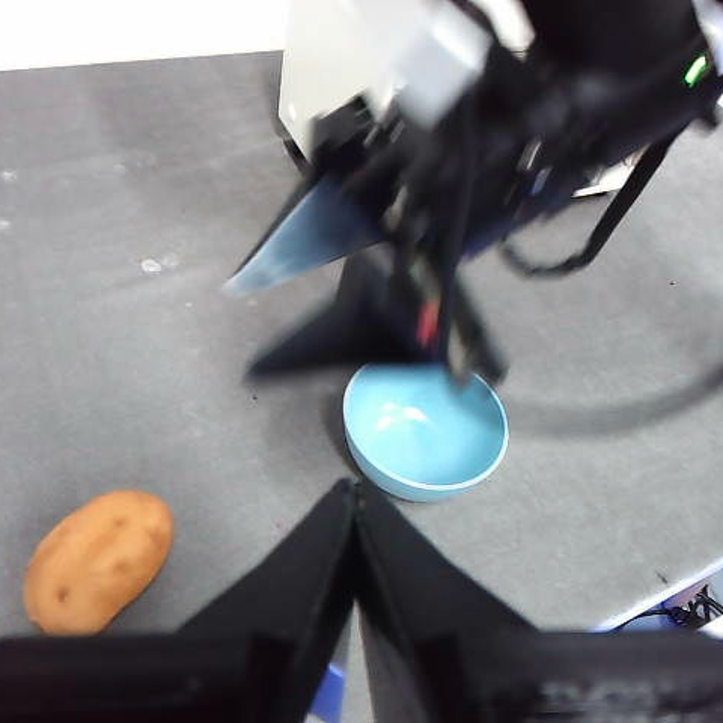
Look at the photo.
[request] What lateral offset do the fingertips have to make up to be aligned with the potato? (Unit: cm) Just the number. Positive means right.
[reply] -14.3
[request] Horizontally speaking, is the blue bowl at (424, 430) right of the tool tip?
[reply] Yes.
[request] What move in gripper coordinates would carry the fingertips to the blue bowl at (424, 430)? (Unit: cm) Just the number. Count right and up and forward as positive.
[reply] 5.5, -16.7, 37.9
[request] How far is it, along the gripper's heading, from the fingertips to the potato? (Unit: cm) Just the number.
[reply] 21.6
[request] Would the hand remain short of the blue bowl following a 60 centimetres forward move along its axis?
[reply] No.
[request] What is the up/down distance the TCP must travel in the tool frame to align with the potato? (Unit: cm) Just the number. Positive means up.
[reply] -16.8
